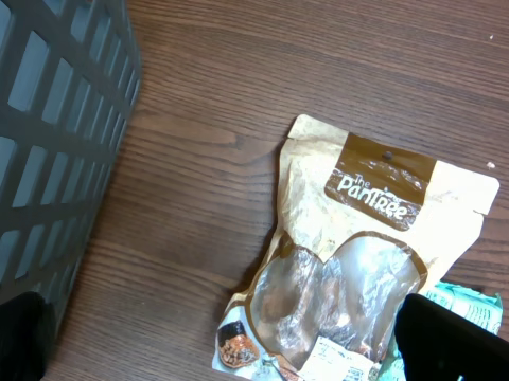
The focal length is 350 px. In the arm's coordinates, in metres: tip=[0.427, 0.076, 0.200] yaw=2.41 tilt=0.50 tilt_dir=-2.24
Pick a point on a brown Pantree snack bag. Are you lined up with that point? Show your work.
Brown Pantree snack bag: at (383, 207)
Going straight down, the gripper lands at: (219, 241)
Error right in the image ≈ 0.125 m
Error up in the image ≈ 0.030 m
Image right, in the arm's axes = (cos(yaw), sin(yaw)) = (cos(2.41), sin(2.41)) = (-0.744, 0.668)
Image up, in the arm's axes = (-sin(yaw), cos(yaw)) = (-0.668, -0.744)
Move = error right × image right + error up × image up = 0.125 × (-0.744, 0.668) + 0.030 × (-0.668, -0.744) = (-0.113, 0.061) m
Target = tip + move = (0.427, 0.076) + (-0.113, 0.061) = (0.314, 0.137) m
Length of the move = √((-0.113)² + 0.061²) = 0.128 m
Lined up (within 0.02 m)? 0.128 ≥ 0.02, so no
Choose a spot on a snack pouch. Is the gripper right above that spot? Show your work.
Snack pouch: at (479, 307)
Going straight down, the gripper lands at: (219, 241)
Error right in the image ≈ 0.201 m
Error up in the image ≈ -0.046 m
Image right, in the arm's axes = (cos(yaw), sin(yaw)) = (cos(2.41), sin(2.41)) = (-0.744, 0.668)
Image up, in the arm's axes = (-sin(yaw), cos(yaw)) = (-0.668, -0.744)
Move = error right × image right + error up × image up = 0.201 × (-0.744, 0.668) + (-0.046) × (-0.668, -0.744) = (-0.119, 0.168) m
Target = tip + move = (0.427, 0.076) + (-0.119, 0.168) = (0.308, 0.244) m
Length of the move = √((-0.119)² + 0.168²) = 0.206 m
Lined up (within 0.02 m)? 0.206 ≥ 0.02, so no
